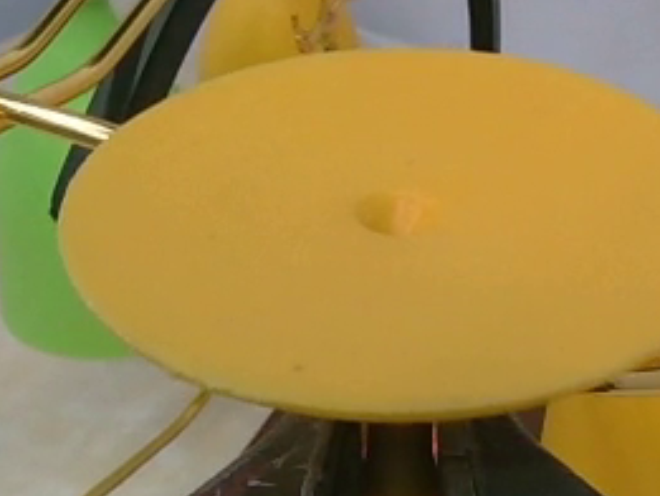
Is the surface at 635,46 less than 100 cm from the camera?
Yes.

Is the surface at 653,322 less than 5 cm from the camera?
No.

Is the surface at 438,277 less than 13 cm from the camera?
Yes.

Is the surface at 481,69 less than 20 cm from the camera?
Yes.

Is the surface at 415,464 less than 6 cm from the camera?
No.

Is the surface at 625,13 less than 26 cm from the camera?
No.

